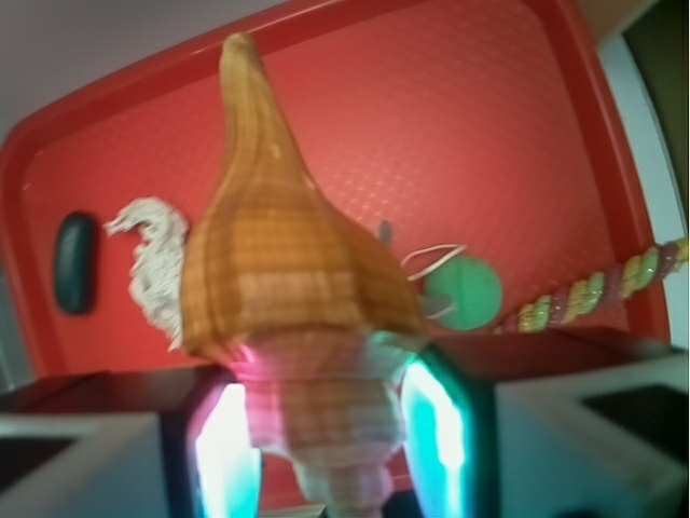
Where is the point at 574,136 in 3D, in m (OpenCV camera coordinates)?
(0.152, -0.079, 0.209)

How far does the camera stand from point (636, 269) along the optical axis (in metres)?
0.19

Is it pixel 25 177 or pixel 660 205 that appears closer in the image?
pixel 660 205

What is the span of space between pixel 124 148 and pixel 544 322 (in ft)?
0.97

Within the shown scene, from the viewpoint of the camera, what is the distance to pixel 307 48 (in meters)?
0.23

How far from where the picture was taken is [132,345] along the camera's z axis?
0.25 metres

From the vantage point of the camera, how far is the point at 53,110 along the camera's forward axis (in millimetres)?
236

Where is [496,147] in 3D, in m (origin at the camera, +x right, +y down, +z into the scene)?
(0.104, -0.072, 0.215)

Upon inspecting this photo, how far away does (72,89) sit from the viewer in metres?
0.23

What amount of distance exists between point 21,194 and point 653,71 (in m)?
0.44

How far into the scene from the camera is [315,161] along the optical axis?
22.8cm

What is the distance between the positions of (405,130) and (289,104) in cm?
7.7

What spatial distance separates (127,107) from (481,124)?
23.7 cm

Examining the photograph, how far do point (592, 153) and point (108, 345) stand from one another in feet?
1.14

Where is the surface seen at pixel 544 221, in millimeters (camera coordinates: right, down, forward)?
(134, -26, 213)

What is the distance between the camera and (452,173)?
21.9 centimetres

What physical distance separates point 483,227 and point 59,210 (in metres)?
0.30

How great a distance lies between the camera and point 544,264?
0.701 ft

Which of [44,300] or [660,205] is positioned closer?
[660,205]

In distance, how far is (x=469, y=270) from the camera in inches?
7.44

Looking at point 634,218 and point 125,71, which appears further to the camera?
point 125,71
